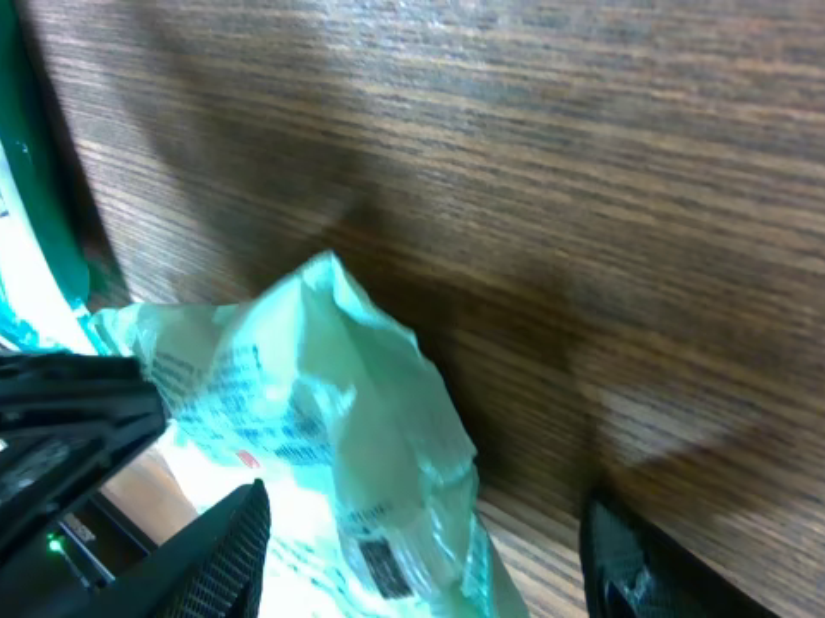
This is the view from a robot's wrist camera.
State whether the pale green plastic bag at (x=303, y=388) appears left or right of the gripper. left
